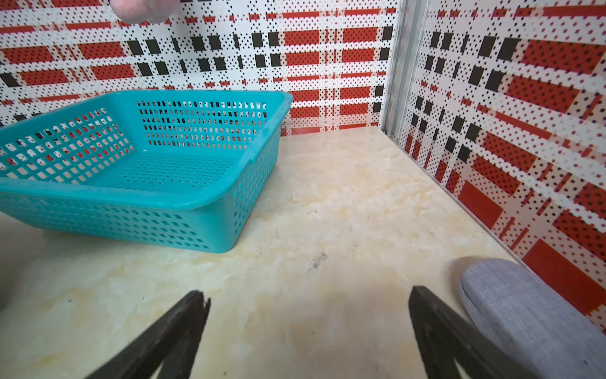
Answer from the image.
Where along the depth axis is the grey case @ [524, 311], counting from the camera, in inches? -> 6.0 inches.
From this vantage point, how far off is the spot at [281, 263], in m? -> 0.230 metres.
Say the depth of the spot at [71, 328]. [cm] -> 18.9 centimetres.
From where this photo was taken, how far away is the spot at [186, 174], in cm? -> 36.7 centimetres.
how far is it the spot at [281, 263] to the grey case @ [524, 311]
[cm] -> 19.9 centimetres.
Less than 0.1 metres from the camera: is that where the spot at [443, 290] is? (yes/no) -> No.
